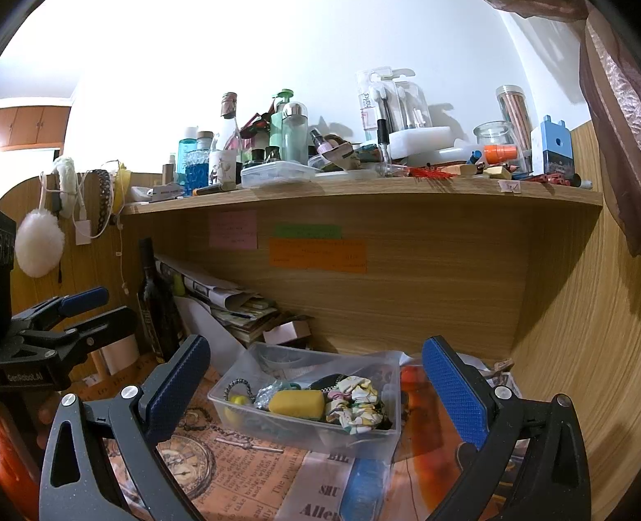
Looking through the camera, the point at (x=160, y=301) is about 40.0cm away.
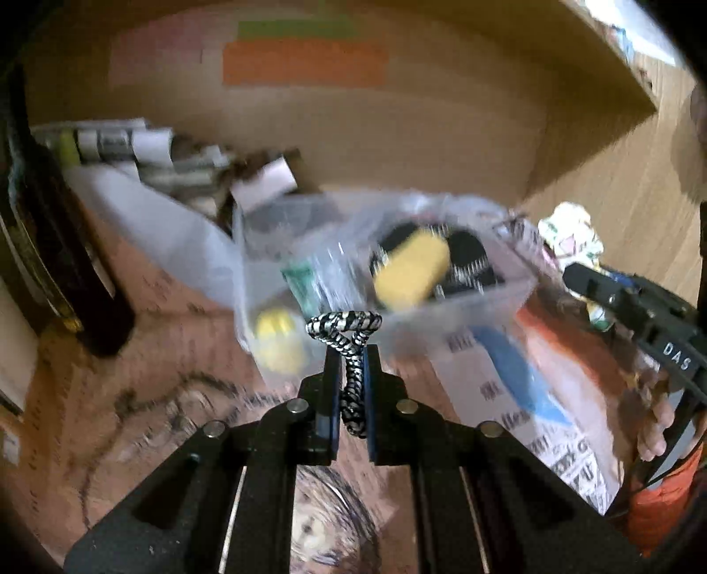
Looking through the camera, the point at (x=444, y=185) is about 40.8cm away.
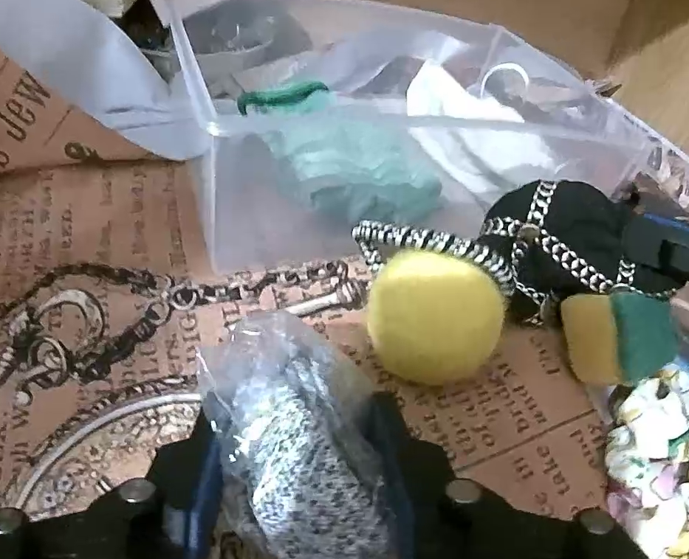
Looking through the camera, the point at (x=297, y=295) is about 18.1cm away.
